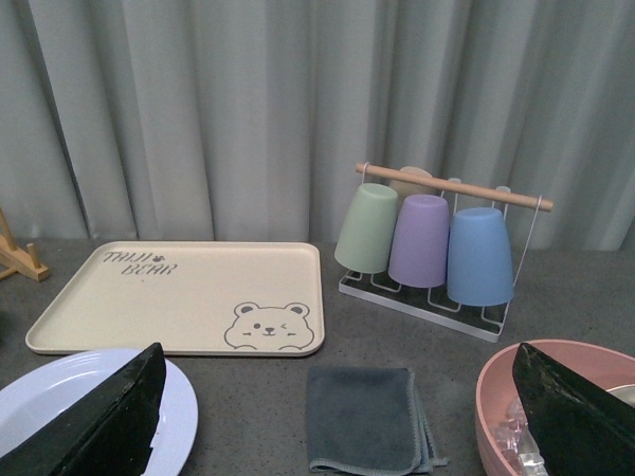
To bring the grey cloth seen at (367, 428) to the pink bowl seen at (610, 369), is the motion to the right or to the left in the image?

right

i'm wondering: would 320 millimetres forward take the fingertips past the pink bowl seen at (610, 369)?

yes

